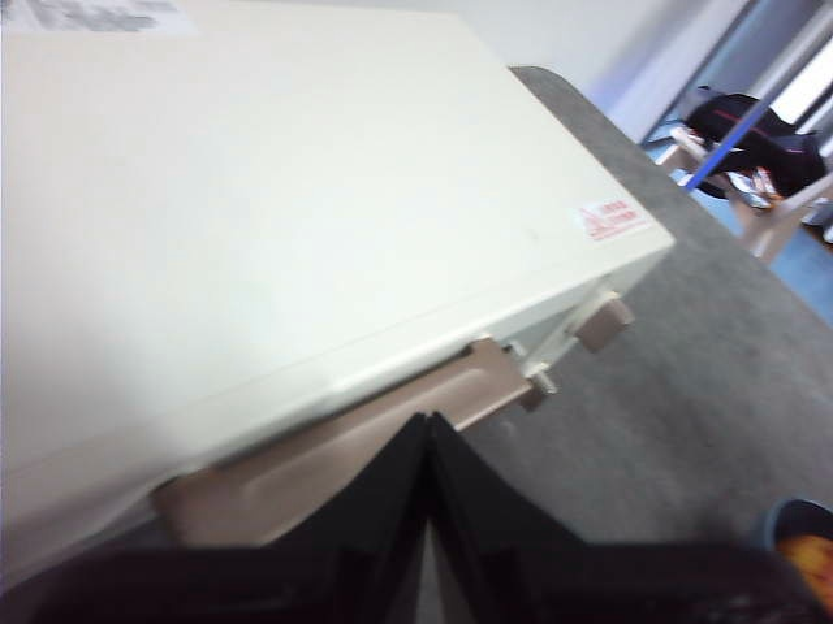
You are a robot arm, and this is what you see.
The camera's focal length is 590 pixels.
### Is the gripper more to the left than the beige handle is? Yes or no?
no

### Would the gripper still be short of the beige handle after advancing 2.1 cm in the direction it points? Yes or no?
yes

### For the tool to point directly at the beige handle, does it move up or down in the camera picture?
down

